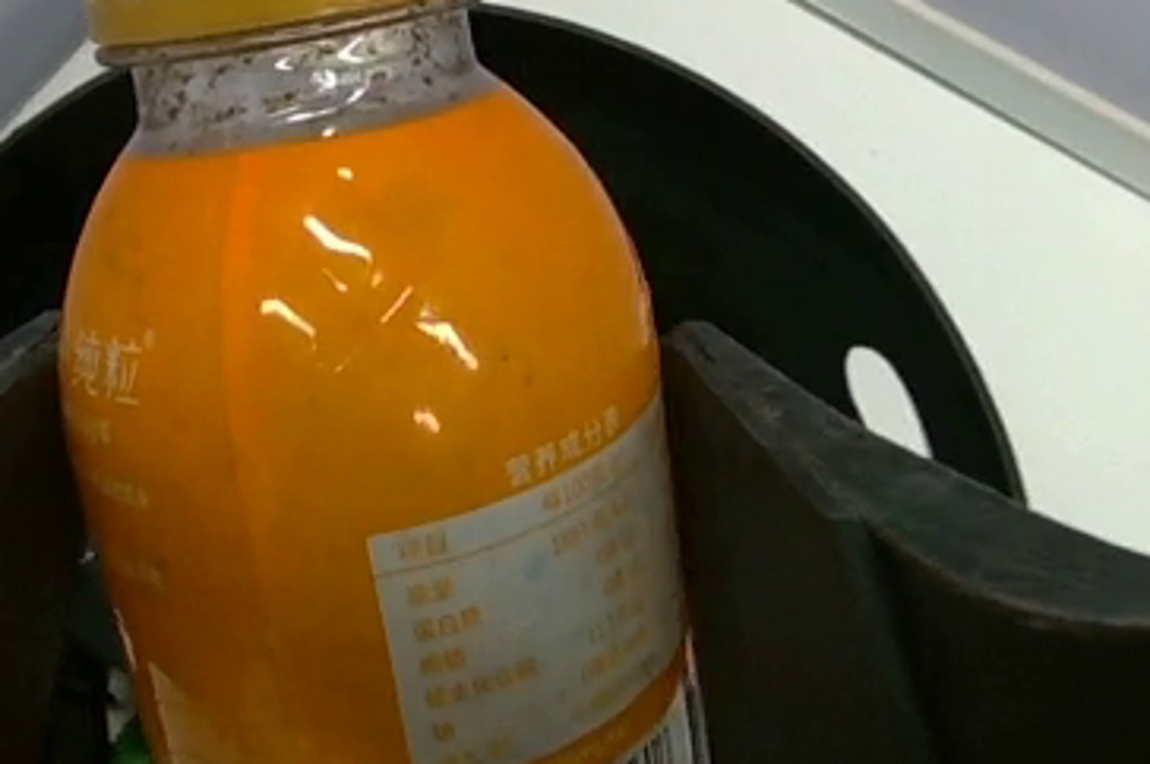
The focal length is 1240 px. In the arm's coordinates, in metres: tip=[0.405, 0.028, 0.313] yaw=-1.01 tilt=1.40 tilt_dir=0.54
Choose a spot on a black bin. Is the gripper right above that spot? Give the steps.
Black bin: pixel (807, 225)
Spot straight below the gripper: (386, 344)
Error right in the image ≈ 0.082 m
Error up in the image ≈ 0.051 m
Image right, in the arm's axes = (cos(yaw), sin(yaw)) = (cos(-1.01), sin(-1.01)) = (0.532, -0.847)
Image up, in the arm's axes = (-sin(yaw), cos(yaw)) = (0.847, 0.532)
Move = error right * image right + error up * image up = 0.082 * (0.532, -0.847) + 0.051 * (0.847, 0.532) = (0.087, -0.042) m
Goal = tip + move = (0.405, 0.028) + (0.087, -0.042) = (0.492, -0.014) m
Distance to move = sqrt(0.087^2 + (-0.042)^2) = 0.097 m
Lined up (within 0.02 m)? 0.097 >= 0.02, so no
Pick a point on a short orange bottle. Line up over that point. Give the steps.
Short orange bottle: pixel (333, 478)
Spot straight below the gripper: (386, 344)
Error right in the image ≈ -0.007 m
Error up in the image ≈ -0.028 m
Image right, in the arm's axes = (cos(yaw), sin(yaw)) = (cos(-1.01), sin(-1.01)) = (0.532, -0.847)
Image up, in the arm's axes = (-sin(yaw), cos(yaw)) = (0.847, 0.532)
Move = error right * image right + error up * image up = -0.007 * (0.532, -0.847) + (-0.028) * (0.847, 0.532) = (-0.027, -0.009) m
Goal = tip + move = (0.405, 0.028) + (-0.027, -0.009) = (0.378, 0.019) m
Distance to move = sqrt((-0.027)^2 + (-0.009)^2) = 0.028 m
Already lined up (within 0.02 m)? 0.028 >= 0.02, so no
